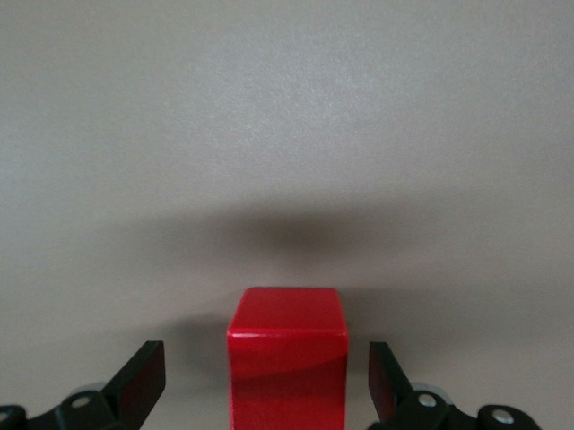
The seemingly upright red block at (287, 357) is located 3.1 cm from the end effector's fingertips.
